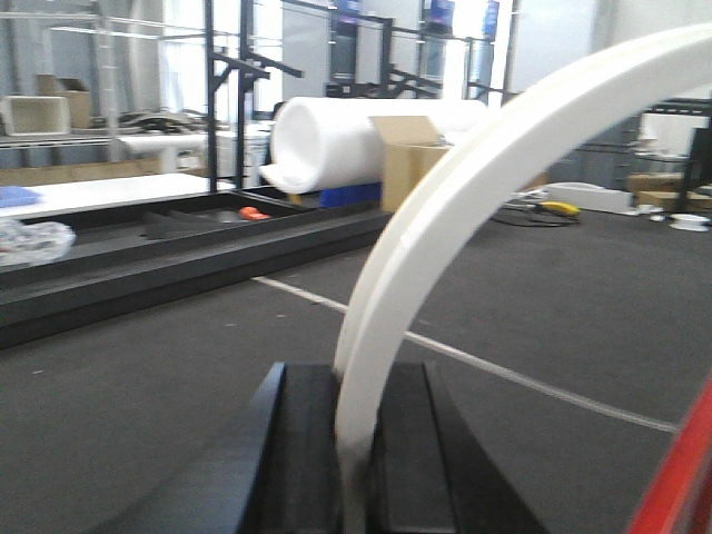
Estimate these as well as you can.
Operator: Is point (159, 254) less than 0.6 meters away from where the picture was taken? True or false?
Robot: false
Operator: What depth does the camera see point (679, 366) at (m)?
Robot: approximately 0.932 meters
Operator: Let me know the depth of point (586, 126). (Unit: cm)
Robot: approximately 8.6 centimeters
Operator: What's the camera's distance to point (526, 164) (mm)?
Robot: approximately 86 millimeters
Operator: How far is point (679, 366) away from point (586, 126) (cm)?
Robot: approximately 102.2 centimeters
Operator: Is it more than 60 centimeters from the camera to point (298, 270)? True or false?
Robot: true
